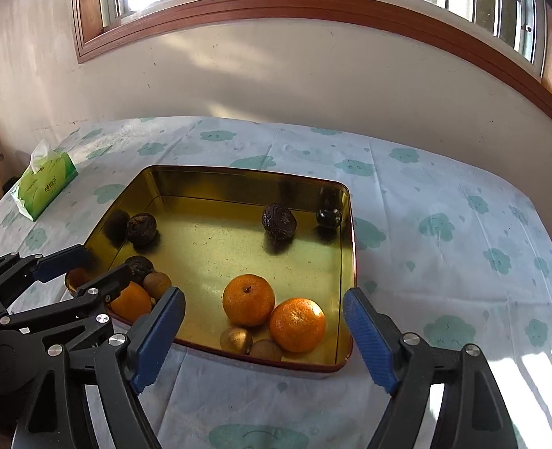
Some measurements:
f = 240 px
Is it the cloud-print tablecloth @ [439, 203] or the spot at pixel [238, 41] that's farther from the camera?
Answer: the spot at pixel [238, 41]
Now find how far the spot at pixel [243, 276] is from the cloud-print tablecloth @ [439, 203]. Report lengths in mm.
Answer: 302 mm
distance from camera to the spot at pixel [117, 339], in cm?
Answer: 6.3 cm
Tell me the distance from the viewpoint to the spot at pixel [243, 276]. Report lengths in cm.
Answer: 18.4 cm
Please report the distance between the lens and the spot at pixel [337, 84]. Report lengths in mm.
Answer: 455 mm
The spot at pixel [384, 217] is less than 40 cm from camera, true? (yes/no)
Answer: yes
